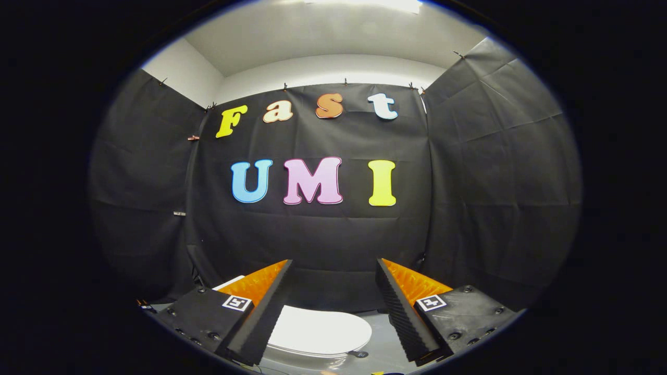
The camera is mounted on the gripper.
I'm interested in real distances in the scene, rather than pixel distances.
| the spot at (231, 153) to the spot at (200, 150) straight line | 42.4 cm |
| depth at the spot at (231, 153) | 103.8 cm |
| the spot at (343, 291) depth value | 89.2 cm |
| farther of the spot at (473, 136) and the spot at (353, 70) | the spot at (353, 70) |
| depth at the spot at (200, 150) | 106.2 cm |
| the spot at (391, 95) camera range | 105.6 cm |
| measured distance the spot at (336, 111) to the spot at (391, 95) | 47.5 cm |
| the spot at (336, 111) depth | 105.2 cm |
